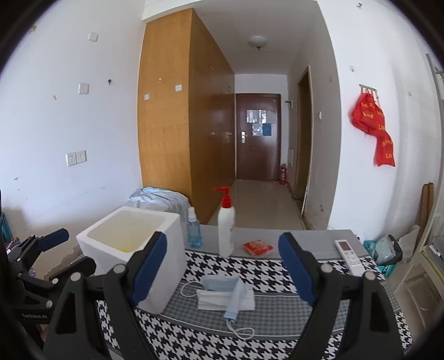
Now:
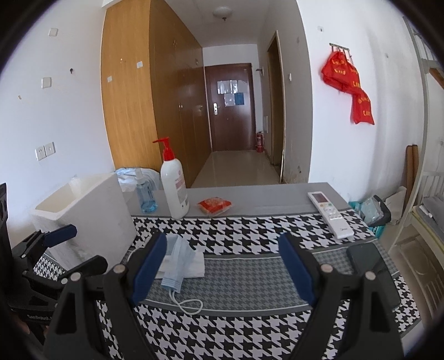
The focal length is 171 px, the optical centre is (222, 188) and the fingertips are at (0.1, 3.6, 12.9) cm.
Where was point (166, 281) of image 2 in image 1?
[227, 314]
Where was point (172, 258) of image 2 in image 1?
[233, 295]
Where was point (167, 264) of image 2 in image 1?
[229, 299]
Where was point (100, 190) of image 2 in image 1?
[169, 233]
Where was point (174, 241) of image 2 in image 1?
[235, 282]
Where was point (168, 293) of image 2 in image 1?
[225, 322]
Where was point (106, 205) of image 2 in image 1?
[170, 244]
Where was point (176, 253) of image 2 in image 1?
[237, 292]
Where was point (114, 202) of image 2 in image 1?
[177, 242]
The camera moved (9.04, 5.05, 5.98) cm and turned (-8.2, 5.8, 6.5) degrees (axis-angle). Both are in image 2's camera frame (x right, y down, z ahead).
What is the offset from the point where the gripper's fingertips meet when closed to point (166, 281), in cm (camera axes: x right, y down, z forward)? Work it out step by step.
In image 1: (227, 314)
Lens distortion: too large to triangulate
Depth by eye ~ 21.3 cm
Right of the camera ~ -8.2 cm
Down from the camera ~ 13.7 cm
Offset = (right, down, depth) - fingertips = (-8.2, 13.7, 21.3) - (0.1, 3.6, 12.9) = (-8.3, 10.1, 8.4) cm
If I closed now, would that point be between the fingertips? no
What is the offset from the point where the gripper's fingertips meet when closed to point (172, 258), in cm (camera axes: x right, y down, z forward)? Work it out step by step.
In image 1: (233, 295)
Lens distortion: too large to triangulate
Depth by eye ~ 23.8 cm
Right of the camera ~ -7.7 cm
Down from the camera ~ 10.8 cm
Offset = (right, down, depth) - fingertips = (-7.7, 10.8, 23.8) - (0.1, 3.6, 12.9) = (-7.8, 7.2, 10.9) cm
If I closed now, would that point be between the fingertips? no
